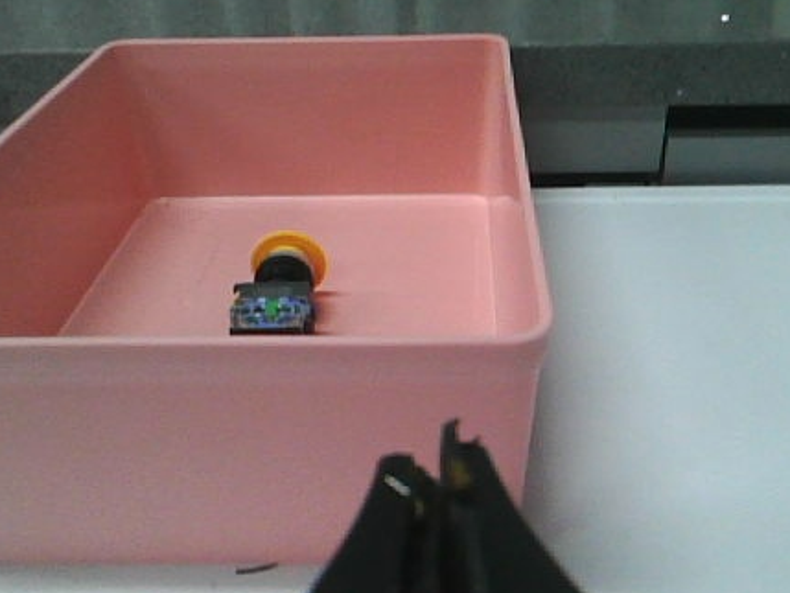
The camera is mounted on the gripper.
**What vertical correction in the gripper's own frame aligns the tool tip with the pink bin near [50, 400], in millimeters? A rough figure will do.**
67 down

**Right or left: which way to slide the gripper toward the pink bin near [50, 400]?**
left

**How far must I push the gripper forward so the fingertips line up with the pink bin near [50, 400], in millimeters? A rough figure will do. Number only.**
155

